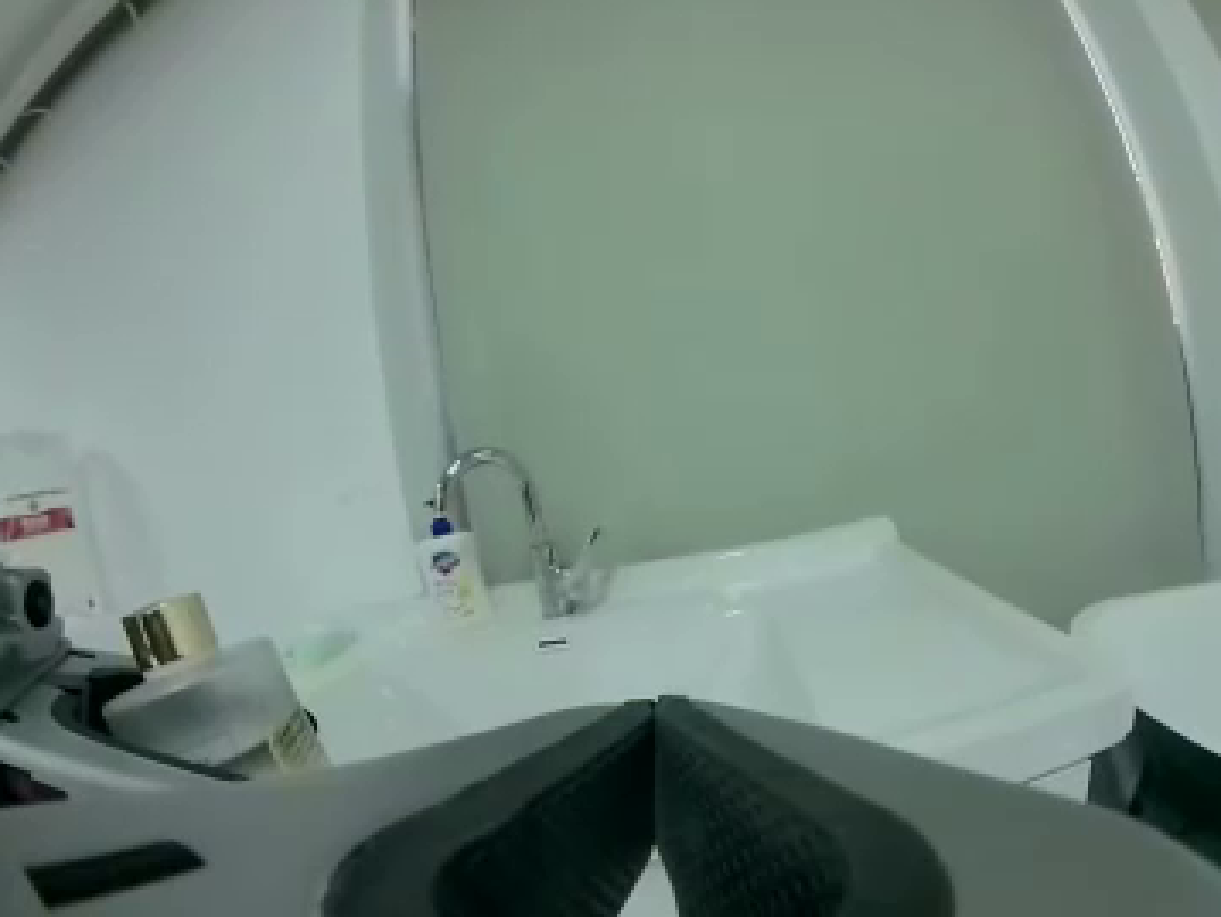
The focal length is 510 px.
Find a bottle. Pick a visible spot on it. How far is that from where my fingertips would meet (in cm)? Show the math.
Where the fingertips would meet: at (623, 690), depth: about 10.7 cm
Bottle: at (451, 553), depth: about 74.4 cm
Ahead = object depth - fingertip depth = 74.4 - 10.7 = 63.7 cm
Right of the fingertips: about -30.1 cm
Down from the fingertips: about 10.8 cm
Distance = sqrt(ahead^2 + right^2 + down^2) = sqrt(63.7^2 + (-30.1)^2 + 10.8^2) = 71.3 cm
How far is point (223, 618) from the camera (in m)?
0.92
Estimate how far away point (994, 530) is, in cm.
88.2
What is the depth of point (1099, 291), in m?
0.84
